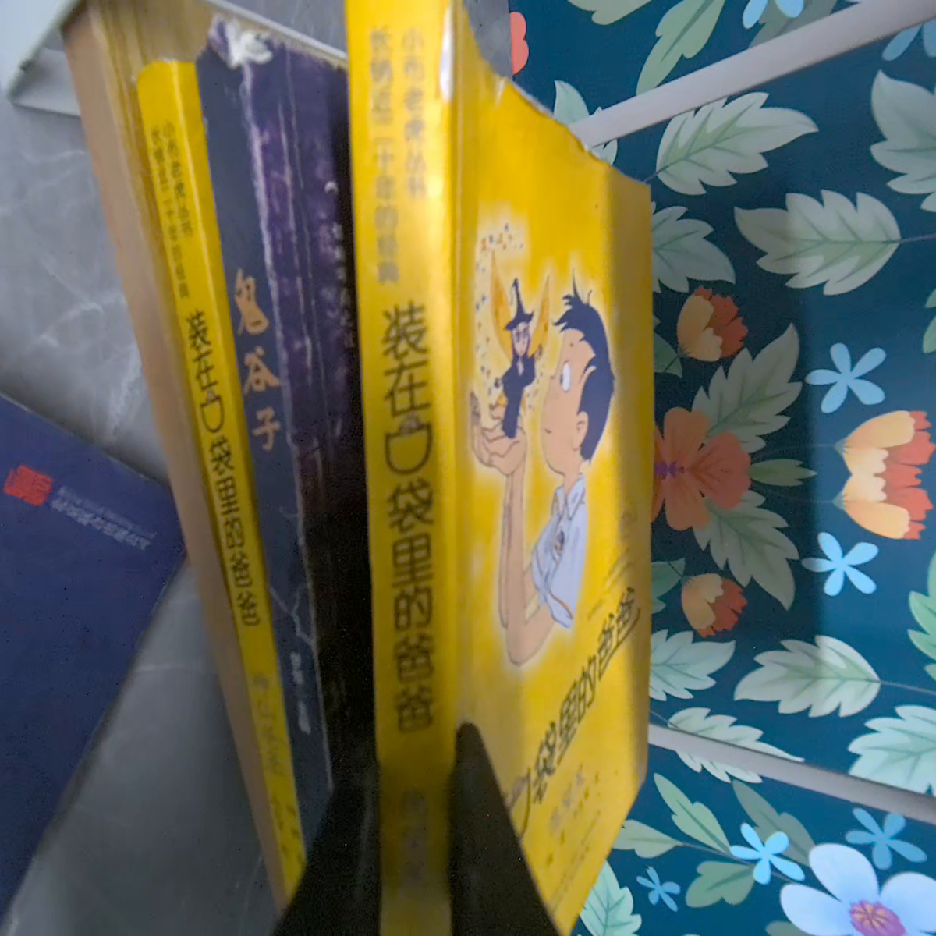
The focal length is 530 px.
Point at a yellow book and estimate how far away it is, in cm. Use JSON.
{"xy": [169, 79], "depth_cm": 8.7}
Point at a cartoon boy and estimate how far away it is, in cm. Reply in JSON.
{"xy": [544, 579], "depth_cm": 13.2}
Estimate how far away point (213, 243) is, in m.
0.091
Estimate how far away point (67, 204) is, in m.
0.118
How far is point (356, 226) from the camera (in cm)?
6.8
